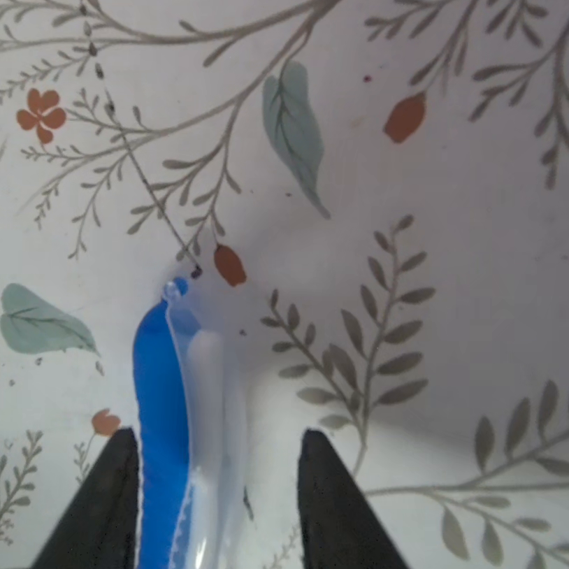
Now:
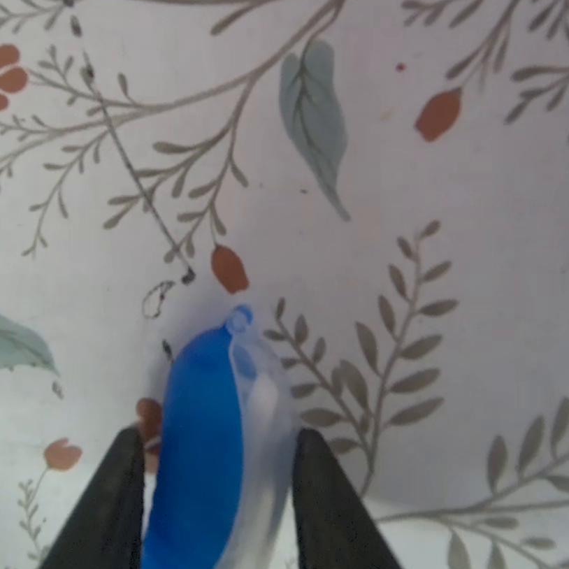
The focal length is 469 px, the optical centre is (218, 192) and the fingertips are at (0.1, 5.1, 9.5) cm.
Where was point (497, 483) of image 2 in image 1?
[486, 463]
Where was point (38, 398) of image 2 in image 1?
[85, 375]
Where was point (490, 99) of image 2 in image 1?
[453, 100]
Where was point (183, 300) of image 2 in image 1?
[193, 293]
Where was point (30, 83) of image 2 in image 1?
[68, 119]
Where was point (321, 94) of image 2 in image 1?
[298, 108]
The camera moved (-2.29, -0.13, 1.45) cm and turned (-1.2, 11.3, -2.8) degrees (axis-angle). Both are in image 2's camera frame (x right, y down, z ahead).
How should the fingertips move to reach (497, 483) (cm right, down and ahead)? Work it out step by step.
Match in image 1: (486, 463)
Lens distortion: small
Corrected for the turn = (486, 463) rotated by (1.2, -11.3, 2.8) degrees = (361, 438)
Shift in x = 361 − 497 = -136 px
Pixels from centre = 361 − 218 = 143 px
Depth = (focal length × move right − pixels from centre × move ahead) ÷ shift = (469 × (-2.29) − 143 × 1.45) ÷ (-136) = (-1074.01 − 207.35) ÷ (-136) = -1281.36 ÷ (-136) = 9.4 cm
Right of the camera ≈ 5.6 cm
Down from the camera ≈ 5.5 cm
Offset = (right, down, depth) − fingertips = (5.6, 5.5, 9.4) − (0.1, 5.1, 9.5) = (5.5, 0.4, -0.1) cm
Is that point where the fingertips would close? no
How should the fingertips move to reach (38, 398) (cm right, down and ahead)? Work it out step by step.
Match in image 1: (85, 375)
Lens distortion: small
Corrected for the turn = (85, 375) rotated by (1.2, -11.3, 2.8) degrees = (-30, 369)
Shift in x = -30 − 38 = -68 px
Pixels from centre = -30 − 218 = -248 px
Depth = (focal length × move right − pixels from centre × move ahead) ÷ shift = (469 × (-2.29) − (-248) × 1.45) ÷ (-68) = (-1074.01 − (-359.6)) ÷ (-68) = -714.41 ÷ (-68) = 10.5 cm
Right of the camera ≈ -4.0 cm
Down from the camera ≈ 4.3 cm
Offset = (right, down, depth) − fingertips = (-4.0, 4.3, 10.5) − (0.1, 5.1, 9.5) = (-4.1, -0.8, 1.0) cm
Is that point where the fingertips would close? maybe
